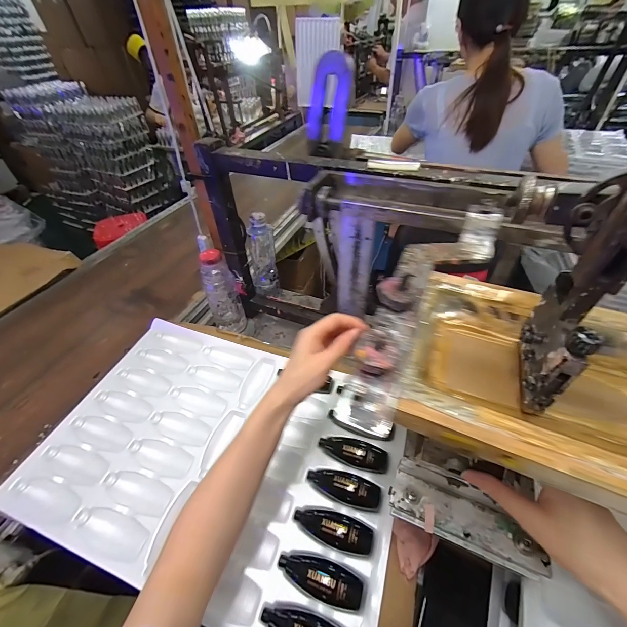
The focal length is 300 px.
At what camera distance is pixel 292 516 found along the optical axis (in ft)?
1.350

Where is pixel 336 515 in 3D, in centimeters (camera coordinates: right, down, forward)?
(3.1, 27.4, 40.9)

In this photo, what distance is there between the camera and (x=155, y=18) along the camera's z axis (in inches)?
14.83

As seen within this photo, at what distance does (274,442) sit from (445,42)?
221.8cm

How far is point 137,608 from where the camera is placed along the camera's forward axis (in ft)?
0.878

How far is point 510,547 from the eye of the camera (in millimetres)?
273

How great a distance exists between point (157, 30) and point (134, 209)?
2.117 meters

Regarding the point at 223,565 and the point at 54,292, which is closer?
the point at 223,565

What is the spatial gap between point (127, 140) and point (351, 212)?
89.08 inches

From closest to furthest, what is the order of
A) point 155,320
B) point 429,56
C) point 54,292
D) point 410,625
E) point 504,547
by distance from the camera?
point 504,547 < point 410,625 < point 155,320 < point 54,292 < point 429,56

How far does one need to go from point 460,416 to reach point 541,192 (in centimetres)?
14.6

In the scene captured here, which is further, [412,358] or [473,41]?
[473,41]

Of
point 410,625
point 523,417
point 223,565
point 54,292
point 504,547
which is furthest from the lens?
point 54,292

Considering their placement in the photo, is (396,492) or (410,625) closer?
(396,492)

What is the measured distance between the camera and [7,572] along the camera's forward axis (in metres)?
0.474

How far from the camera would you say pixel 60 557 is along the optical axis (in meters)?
0.847

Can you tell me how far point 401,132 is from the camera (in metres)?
1.277

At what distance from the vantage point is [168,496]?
0.436 metres

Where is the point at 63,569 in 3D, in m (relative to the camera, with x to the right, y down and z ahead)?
(-0.711, 0.727, 0.857)

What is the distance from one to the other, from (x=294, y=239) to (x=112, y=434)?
108.1 cm

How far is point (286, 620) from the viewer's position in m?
0.339

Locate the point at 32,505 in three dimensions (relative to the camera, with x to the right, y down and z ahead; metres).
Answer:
(-0.406, 0.277, 0.436)

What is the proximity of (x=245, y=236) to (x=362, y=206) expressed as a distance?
0.319 m
